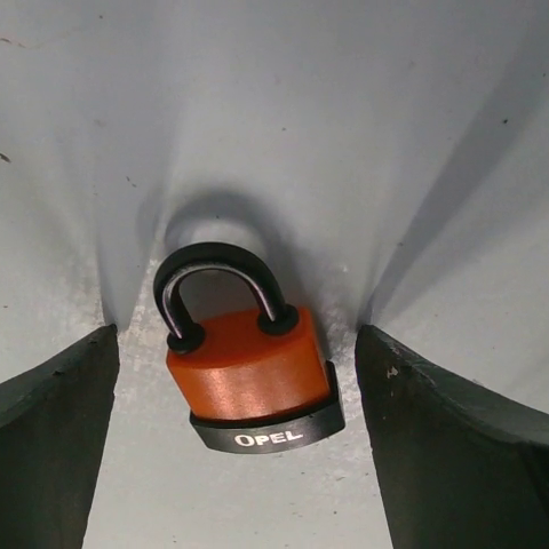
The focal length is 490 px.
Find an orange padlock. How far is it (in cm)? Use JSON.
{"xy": [252, 372], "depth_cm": 13.0}
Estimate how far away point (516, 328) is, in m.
0.147
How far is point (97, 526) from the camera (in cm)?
26.7
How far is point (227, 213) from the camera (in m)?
0.119
